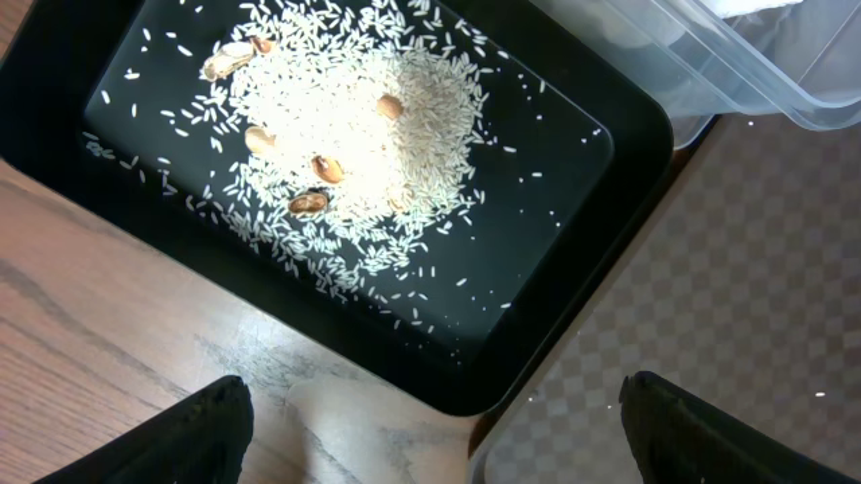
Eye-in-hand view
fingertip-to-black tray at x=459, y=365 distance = 17.2 centimetres
